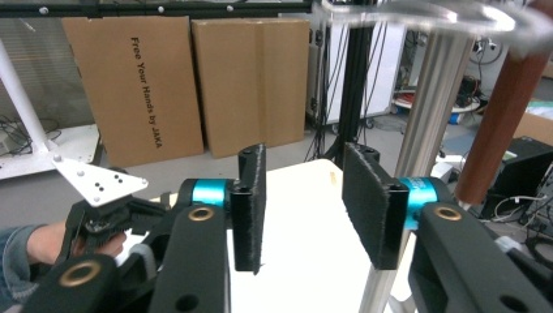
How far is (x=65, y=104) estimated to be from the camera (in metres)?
2.298

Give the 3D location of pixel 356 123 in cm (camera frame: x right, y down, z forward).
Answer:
(42.4, -17.3, 150.9)

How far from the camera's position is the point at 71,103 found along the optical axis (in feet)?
7.578

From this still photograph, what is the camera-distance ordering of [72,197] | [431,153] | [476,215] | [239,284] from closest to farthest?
[431,153], [239,284], [476,215], [72,197]

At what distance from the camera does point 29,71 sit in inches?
82.98

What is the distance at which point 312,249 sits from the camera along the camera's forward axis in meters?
0.508

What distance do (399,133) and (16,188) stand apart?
2.761m

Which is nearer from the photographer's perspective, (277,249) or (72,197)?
(277,249)

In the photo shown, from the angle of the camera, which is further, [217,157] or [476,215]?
[217,157]

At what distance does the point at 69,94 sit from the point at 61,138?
42.9cm

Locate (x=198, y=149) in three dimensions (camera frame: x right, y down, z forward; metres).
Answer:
(-0.564, -0.047, 2.050)

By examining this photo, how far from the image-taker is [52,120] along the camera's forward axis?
89.06 inches

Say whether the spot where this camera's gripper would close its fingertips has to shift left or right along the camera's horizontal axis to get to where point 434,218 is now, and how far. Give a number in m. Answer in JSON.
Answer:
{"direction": "right", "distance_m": 0.029}

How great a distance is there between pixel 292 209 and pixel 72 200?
1568 mm

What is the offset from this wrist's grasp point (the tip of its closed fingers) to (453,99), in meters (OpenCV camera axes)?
(0.076, -0.034, 0.024)

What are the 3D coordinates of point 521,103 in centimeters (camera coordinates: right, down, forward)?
(13.1, -2.8, 15.2)

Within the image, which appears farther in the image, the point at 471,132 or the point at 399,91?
the point at 399,91

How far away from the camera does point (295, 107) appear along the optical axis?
212.7cm

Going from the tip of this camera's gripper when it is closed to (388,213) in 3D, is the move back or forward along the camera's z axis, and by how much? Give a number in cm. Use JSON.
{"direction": "back", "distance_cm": 3.6}

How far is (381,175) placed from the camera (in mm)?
84

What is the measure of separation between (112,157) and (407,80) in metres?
2.764

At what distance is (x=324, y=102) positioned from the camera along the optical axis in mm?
1375

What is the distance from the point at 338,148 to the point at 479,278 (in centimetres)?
156.1

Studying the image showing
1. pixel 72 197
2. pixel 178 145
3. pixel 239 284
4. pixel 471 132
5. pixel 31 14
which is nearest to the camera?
pixel 239 284

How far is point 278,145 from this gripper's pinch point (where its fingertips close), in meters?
2.103

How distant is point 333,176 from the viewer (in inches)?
28.61

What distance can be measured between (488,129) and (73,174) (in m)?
0.371
